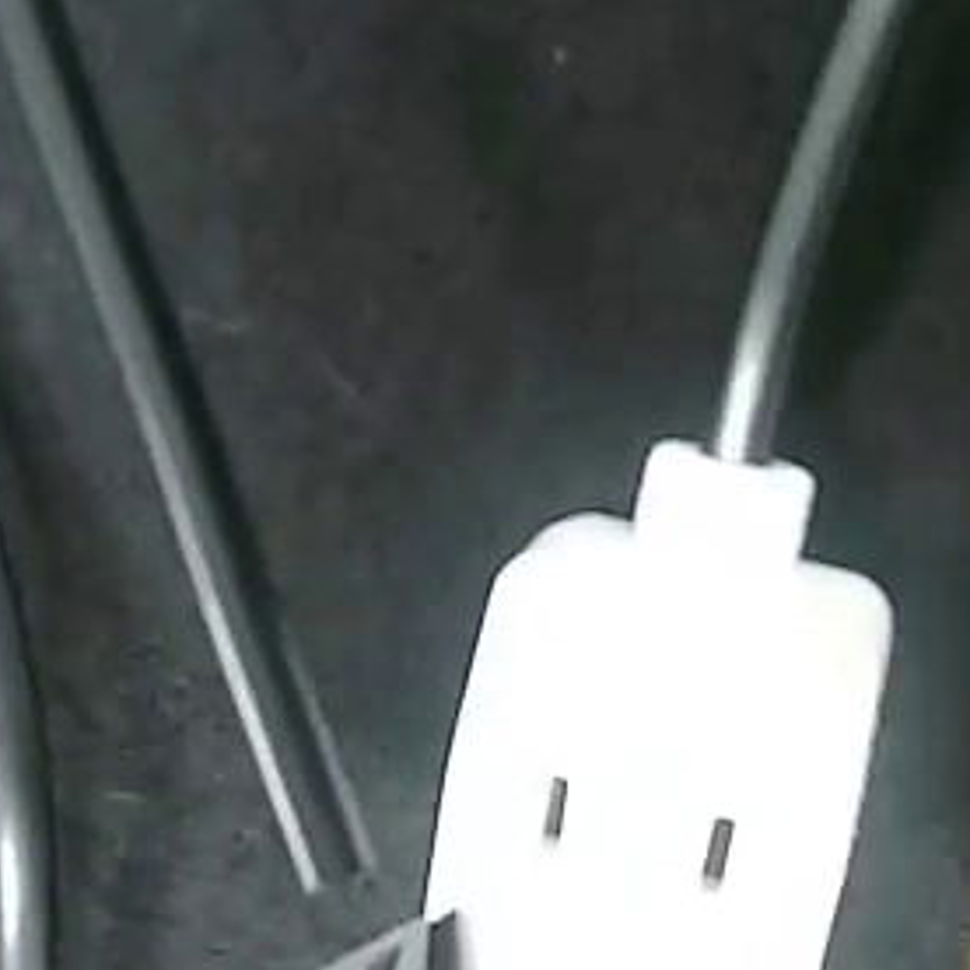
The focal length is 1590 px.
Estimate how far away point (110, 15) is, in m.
0.116
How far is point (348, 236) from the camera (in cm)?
12.0
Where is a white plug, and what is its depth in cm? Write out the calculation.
Location: (656, 772)
Opposite edges: (446, 767), (844, 867)
Span in pixels = √((844 - 446)² + (867 - 767)²) = 410 px
Real span ≈ 2.9 cm
Distance = focal length · real span / span in pixels = 1590 · 2.9 / 410 = 11.2 cm
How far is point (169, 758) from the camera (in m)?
0.136
